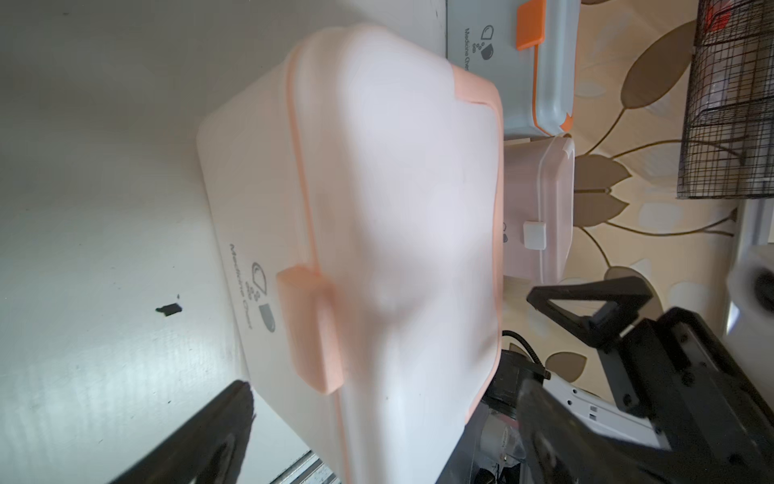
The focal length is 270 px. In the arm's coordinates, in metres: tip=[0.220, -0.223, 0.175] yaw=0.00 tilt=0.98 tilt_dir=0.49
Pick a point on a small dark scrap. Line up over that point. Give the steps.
Small dark scrap: pixel (167, 309)
Spot straight below the gripper: (352, 377)
Offset right in the picture ~ -0.023 m
Offset up in the picture ~ 0.003 m
Picture right, in the arm's axes = (cos(yaw), sin(yaw)) = (cos(0.00), sin(0.00)) = (1.000, 0.000)
Picture up, in the arm's axes = (-sin(yaw), cos(yaw)) = (0.000, 1.000)
Move = offset right * picture right + offset up * picture up = -0.023 * (1.000, 0.000) + 0.003 * (0.000, 1.000) = (-0.023, 0.003) m
Goal = tip + move = (0.220, -0.223) + (-0.023, 0.003) = (0.197, -0.220) m
Length of the move = sqrt((-0.023)**2 + 0.003**2) = 0.023 m
Already lined up (within 0.02 m)? 0.023 >= 0.02, so no
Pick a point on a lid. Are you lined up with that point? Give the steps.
Lid: pixel (538, 162)
Spot straight below the gripper: (352, 377)
Offset right in the picture ~ 0.401 m
Offset up in the picture ~ 0.139 m
Picture right, in the arm's axes = (cos(yaw), sin(yaw)) = (cos(0.00), sin(0.00)) = (1.000, 0.000)
Picture up, in the arm's axes = (-sin(yaw), cos(yaw)) = (0.000, 1.000)
Move = offset right * picture right + offset up * picture up = 0.401 * (1.000, 0.000) + 0.139 * (0.000, 1.000) = (0.401, 0.139) m
Goal = tip + move = (0.220, -0.223) + (0.401, 0.139) = (0.621, -0.084) m
Length of the move = sqrt(0.401**2 + 0.139**2) = 0.424 m
Lined up (within 0.02 m)? 0.424 >= 0.02, so no
